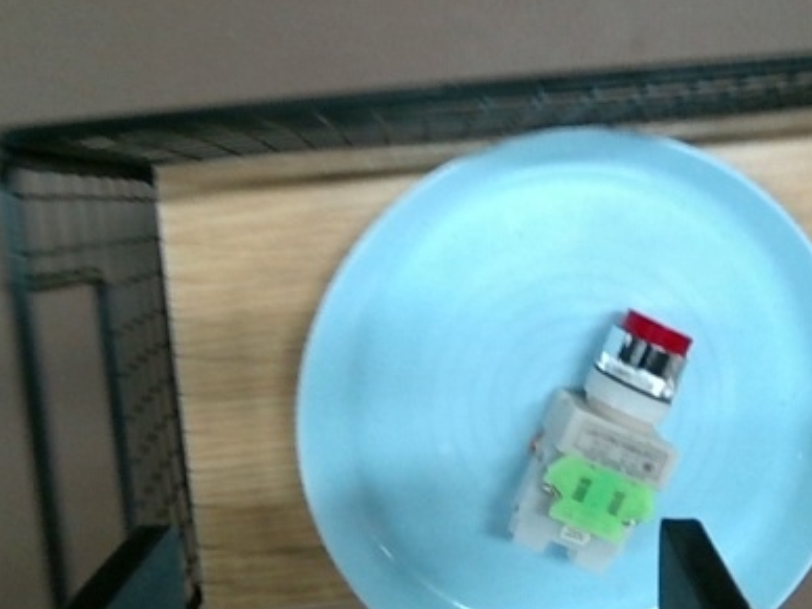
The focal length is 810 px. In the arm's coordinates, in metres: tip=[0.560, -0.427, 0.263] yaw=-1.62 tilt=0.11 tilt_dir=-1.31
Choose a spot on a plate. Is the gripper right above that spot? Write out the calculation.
Plate: pixel (427, 413)
Going straight down, the gripper lands at: (412, 402)
Gap right in the picture: about 0.005 m
Gap up in the picture: about -0.005 m
Picture right, in the arm's axes = (cos(yaw), sin(yaw)) = (cos(-1.62), sin(-1.62)) = (-0.049, -0.999)
Picture up, in the arm's axes = (-sin(yaw), cos(yaw)) = (0.999, -0.049)
Move = gap right * picture right + gap up * picture up = 0.005 * (-0.049, -0.999) + (-0.005) * (0.999, -0.049) = (-0.005, -0.005) m
Goal = tip + move = (0.560, -0.427) + (-0.005, -0.005) = (0.555, -0.432) m
Distance to move = sqrt((-0.005)^2 + (-0.005)^2) = 0.007 m
Lined up (within 0.02 m)? 0.007 < 0.02, so yes
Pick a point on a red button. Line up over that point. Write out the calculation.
Red button: pixel (607, 455)
Going straight down, the gripper lands at: (412, 402)
Gap right in the picture: about 0.059 m
Gap up in the picture: about -0.011 m
Picture right, in the arm's axes = (cos(yaw), sin(yaw)) = (cos(-1.62), sin(-1.62)) = (-0.049, -0.999)
Picture up, in the arm's axes = (-sin(yaw), cos(yaw)) = (0.999, -0.049)
Move = gap right * picture right + gap up * picture up = 0.059 * (-0.049, -0.999) + (-0.011) * (0.999, -0.049) = (-0.014, -0.058) m
Goal = tip + move = (0.560, -0.427) + (-0.014, -0.058) = (0.546, -0.485) m
Distance to move = sqrt((-0.014)^2 + (-0.058)^2) = 0.060 m
Lined up already (within 0.02 m)? 0.060 >= 0.02, so no
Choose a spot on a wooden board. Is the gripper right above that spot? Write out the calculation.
Wooden board: pixel (239, 350)
Going straight down, the gripper lands at: (412, 402)
Gap right in the picture: about -0.056 m
Gap up in the picture: about 0.018 m
Picture right, in the arm's axes = (cos(yaw), sin(yaw)) = (cos(-1.62), sin(-1.62)) = (-0.049, -0.999)
Picture up, in the arm's axes = (-sin(yaw), cos(yaw)) = (0.999, -0.049)
Move = gap right * picture right + gap up * picture up = -0.056 * (-0.049, -0.999) + 0.018 * (0.999, -0.049) = (0.021, 0.055) m
Goal = tip + move = (0.560, -0.427) + (0.021, 0.055) = (0.581, -0.372) m
Distance to move = sqrt(0.021^2 + 0.055^2) = 0.059 m
Lined up (within 0.02 m)? 0.059 >= 0.02, so no
